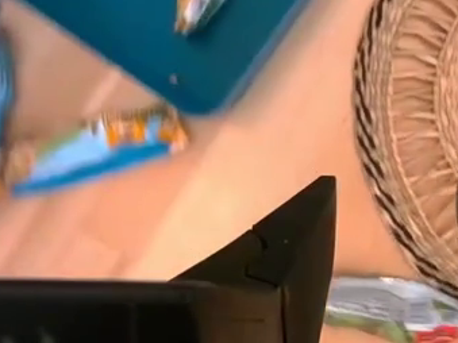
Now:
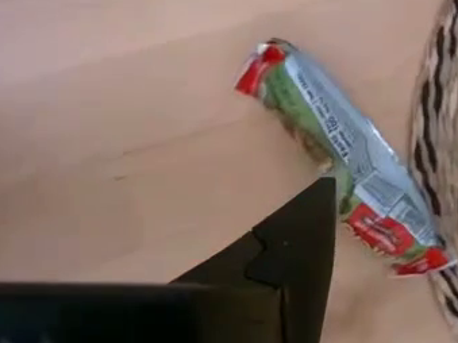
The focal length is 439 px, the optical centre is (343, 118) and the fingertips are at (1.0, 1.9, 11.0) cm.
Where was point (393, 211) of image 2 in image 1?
[435, 321]
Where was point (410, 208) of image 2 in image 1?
[444, 311]
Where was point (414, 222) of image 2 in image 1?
[450, 318]
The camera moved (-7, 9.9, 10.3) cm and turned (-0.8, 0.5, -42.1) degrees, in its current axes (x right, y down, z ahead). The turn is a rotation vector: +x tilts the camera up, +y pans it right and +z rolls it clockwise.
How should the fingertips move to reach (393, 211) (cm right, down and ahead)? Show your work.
Match in image 1: (435, 321)
Lens distortion: small
With the camera's turn undone = (435, 321) rotated by (0.8, -0.5, 42.1) degrees = (274, 322)
Disparity in x = 274 − 393 = -119 px
Pixels from centre = 274 − 343 = -69 px
Depth = (focal length × move right − pixels from centre × move ahead) ÷ disparity = (439 × (-7) − (-69) × 10.3) ÷ (-119) = (-3073 − (-710.7)) ÷ (-119) = -2362.3 ÷ (-119) = 19.9 cm
Right of the camera = (x − centre x) × depth ÷ focal length = (393 − 343) × 19.9 ÷ 439 = 2.3 cm
Down from the camera = (y − centre y) × depth ÷ focal length = (211 − 118) × 19.9 ÷ 439 = 4.2 cm
Offset = (right, down, depth) − fingertips = (2.3, 4.2, 19.9) − (1.0, 1.9, 11.0) = (1.3, 2.3, 8.9) cm
Between the fingers? no
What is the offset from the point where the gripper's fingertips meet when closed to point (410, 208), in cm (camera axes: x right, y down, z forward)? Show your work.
Match in image 1: (444, 311)
Lens distortion: small
With the camera's turn undone = (444, 311) rotated by (0.8, -0.5, 42.1) degrees = (288, 321)
Disparity in x = 288 − 410 = -122 px
Pixels from centre = 288 − 343 = -55 px
Depth = (focal length × move right − pixels from centre × move ahead) ÷ disparity = (439 × (-7) − (-55) × 10.3) ÷ (-122) = (-3073 − (-566.5)) ÷ (-122) = -2506.5 ÷ (-122) = 20.5 cm
Right of the camera = (x − centre x) × depth ÷ focal length = (410 − 343) × 20.5 ÷ 439 = 3.1 cm
Down from the camera = (y − centre y) × depth ÷ focal length = (208 − 118) × 20.5 ÷ 439 = 4.2 cm
Offset = (right, down, depth) − fingertips = (3.1, 4.2, 20.5) − (1.0, 1.9, 11.0) = (2.1, 2.3, 9.5) cm
Between the fingers? no
